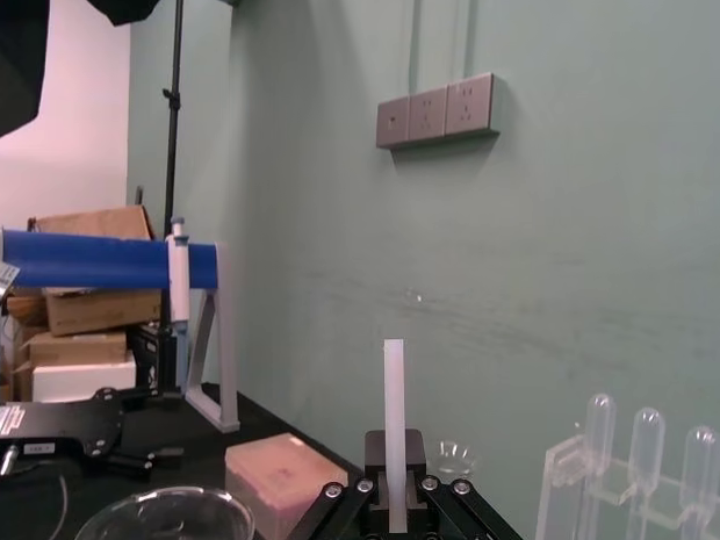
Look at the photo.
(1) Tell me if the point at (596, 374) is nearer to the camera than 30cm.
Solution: Nope.
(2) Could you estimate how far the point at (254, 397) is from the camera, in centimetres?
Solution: 136.8cm.
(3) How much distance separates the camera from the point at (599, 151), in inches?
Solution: 24.9in.
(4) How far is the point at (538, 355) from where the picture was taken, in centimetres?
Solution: 69.5cm.
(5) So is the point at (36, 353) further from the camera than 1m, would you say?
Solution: Yep.
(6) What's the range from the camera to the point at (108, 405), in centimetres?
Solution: 42.5cm.
